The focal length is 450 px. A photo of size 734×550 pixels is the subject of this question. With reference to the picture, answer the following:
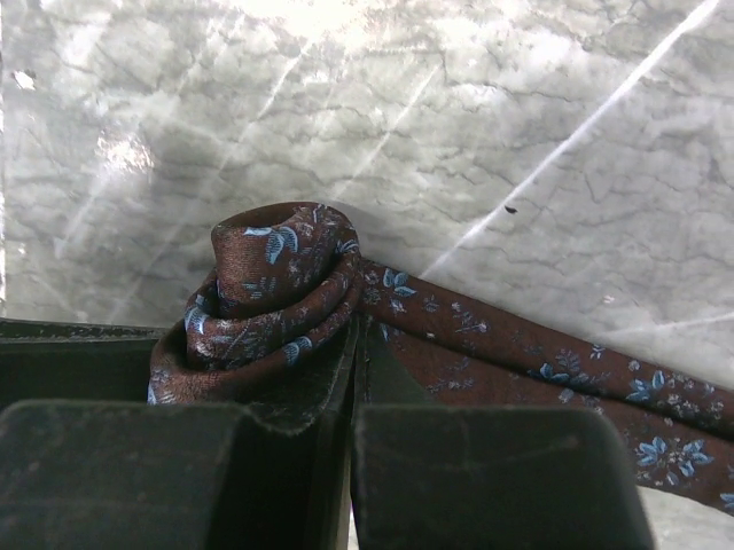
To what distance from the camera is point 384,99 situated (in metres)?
0.132

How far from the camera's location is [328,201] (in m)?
0.146

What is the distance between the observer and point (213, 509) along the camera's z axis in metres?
0.031

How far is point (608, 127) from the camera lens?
0.421 feet

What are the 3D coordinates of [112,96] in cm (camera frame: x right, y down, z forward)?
(-8.3, -5.6, 14.1)

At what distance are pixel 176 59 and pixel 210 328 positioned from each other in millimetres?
97

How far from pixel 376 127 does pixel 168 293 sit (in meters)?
0.098

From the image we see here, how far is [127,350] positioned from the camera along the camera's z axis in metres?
0.100

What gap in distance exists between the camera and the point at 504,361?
0.153 meters

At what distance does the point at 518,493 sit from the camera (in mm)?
31

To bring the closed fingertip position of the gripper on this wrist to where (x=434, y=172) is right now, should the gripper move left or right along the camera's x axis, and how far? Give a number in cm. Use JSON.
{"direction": "right", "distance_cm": 2.3}

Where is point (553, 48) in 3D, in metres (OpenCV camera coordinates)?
(0.049, -0.062, 0.123)

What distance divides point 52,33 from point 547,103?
0.493 feet

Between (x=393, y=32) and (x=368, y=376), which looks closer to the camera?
(x=368, y=376)

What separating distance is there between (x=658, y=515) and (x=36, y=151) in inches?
10.57

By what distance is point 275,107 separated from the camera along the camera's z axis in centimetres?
13.7

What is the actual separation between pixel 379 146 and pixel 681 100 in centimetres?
8.6

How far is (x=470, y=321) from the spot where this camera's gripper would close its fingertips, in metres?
0.037

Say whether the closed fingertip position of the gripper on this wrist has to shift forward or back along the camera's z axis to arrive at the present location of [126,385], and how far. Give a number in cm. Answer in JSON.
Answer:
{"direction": "back", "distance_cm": 4.6}

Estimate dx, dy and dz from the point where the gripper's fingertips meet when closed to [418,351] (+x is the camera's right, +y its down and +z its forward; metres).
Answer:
(0.019, 0.008, 0.002)

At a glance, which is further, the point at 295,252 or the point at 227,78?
the point at 227,78

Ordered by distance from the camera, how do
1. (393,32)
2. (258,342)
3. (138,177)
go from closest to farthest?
(258,342) < (393,32) < (138,177)

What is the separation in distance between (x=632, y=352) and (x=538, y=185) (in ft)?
0.225

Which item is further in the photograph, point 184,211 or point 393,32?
point 184,211

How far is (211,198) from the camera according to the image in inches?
5.92

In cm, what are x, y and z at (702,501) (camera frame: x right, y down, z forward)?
(11.8, 8.3, 16.2)

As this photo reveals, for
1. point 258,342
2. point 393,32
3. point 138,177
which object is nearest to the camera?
point 258,342
